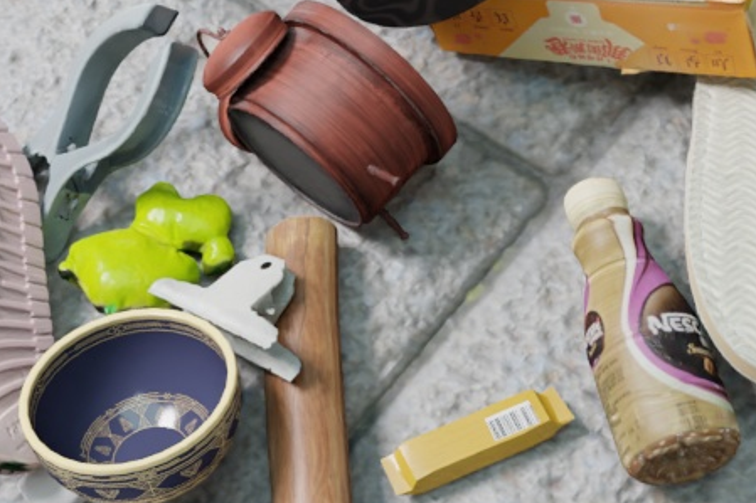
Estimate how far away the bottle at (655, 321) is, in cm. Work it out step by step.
Edge pixels: (591, 178), (692, 482)
Real size ≈ 16.5 cm
Size in pixels = √((692 − 591)² + (482 − 178)²) = 320 px
Focal length ≈ 1540 px
Depth = focal length × real size / size in pixels = 1540 × 16.5 / 320 = 79.4 cm
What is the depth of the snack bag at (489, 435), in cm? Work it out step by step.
Edge pixels: (388, 481), (567, 405)
Real size ≈ 10.1 cm
Size in pixels = √((567 − 388)² + (481 − 405)²) = 194 px
Depth = focal length × real size / size in pixels = 1540 × 10.1 / 194 = 80.2 cm
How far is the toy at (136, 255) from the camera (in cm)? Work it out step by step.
Edge pixels: (89, 300), (225, 201)
Real size ≈ 9.6 cm
Size in pixels = √((225 − 89)² + (300 − 201)²) = 168 px
Depth = focal length × real size / size in pixels = 1540 × 9.6 / 168 = 88.0 cm
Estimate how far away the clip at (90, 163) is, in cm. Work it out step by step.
Edge pixels: (192, 47), (46, 258)
Real size ≈ 14.5 cm
Size in pixels = √((192 − 46)² + (258 − 47)²) = 257 px
Depth = focal length × real size / size in pixels = 1540 × 14.5 / 257 = 86.9 cm
